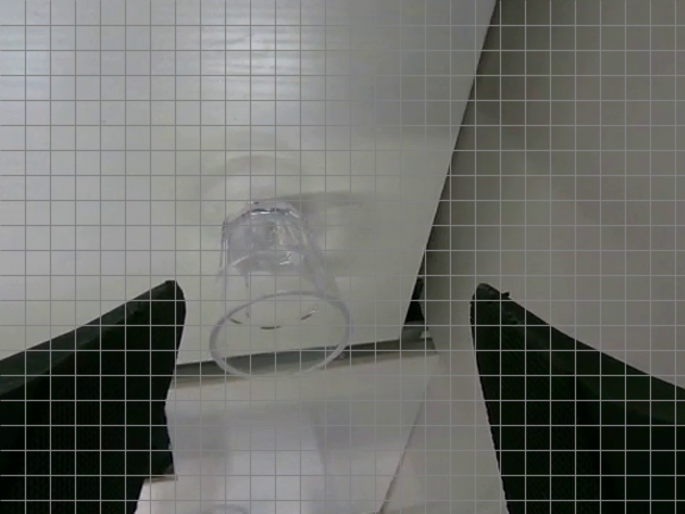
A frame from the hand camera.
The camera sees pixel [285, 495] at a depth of 53.1 centimeters.
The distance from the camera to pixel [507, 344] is 11.4 centimeters.
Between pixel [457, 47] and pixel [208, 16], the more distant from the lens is pixel [457, 47].
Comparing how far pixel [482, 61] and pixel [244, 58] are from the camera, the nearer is pixel [244, 58].
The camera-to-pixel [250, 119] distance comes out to 25.5 centimeters.
